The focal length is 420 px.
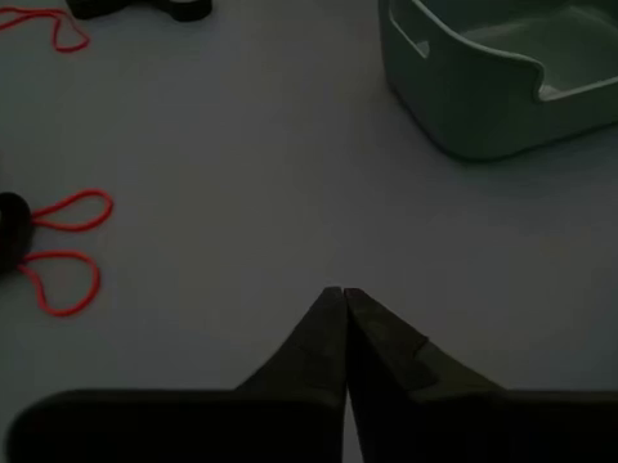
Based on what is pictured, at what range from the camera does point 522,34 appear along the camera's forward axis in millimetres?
311

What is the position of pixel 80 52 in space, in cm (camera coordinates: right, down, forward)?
(-18.9, -14.8, 34.4)

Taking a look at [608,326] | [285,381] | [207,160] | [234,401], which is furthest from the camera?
[207,160]

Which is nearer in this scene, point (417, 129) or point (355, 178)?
point (355, 178)

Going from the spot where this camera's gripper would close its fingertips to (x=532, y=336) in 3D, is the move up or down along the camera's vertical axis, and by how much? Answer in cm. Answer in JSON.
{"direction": "down", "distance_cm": 2.7}

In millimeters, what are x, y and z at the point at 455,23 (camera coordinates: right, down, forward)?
(106, -151, 303)

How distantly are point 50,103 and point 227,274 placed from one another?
0.21 meters

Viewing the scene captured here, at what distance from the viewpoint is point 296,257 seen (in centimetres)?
21.7

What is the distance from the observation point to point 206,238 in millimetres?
227

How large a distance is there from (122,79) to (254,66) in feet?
0.33

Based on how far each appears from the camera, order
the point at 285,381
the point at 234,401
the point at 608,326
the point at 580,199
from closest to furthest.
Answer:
the point at 234,401 → the point at 285,381 → the point at 608,326 → the point at 580,199

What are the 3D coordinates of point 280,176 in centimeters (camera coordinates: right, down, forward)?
(-1.7, -3.2, 25.0)

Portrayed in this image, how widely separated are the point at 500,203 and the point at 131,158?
0.731ft

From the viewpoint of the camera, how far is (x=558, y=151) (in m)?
0.25

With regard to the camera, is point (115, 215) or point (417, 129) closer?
point (115, 215)

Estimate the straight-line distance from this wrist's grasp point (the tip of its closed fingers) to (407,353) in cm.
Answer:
4.0

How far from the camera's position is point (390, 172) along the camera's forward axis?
0.25 meters

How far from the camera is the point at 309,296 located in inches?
8.01

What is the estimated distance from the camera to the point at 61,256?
0.23 m

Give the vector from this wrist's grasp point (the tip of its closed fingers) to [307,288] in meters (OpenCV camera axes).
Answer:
(-0.011, 0.009, 0.097)

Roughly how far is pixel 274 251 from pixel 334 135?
92mm

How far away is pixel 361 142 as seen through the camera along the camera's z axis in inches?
10.32

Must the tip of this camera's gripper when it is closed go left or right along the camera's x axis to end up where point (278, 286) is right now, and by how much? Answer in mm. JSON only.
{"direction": "left", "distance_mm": 25}

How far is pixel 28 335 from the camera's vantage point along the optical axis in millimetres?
200

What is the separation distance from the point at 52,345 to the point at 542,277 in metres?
0.24

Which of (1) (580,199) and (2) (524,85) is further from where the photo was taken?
(1) (580,199)

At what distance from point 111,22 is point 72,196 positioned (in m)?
0.20
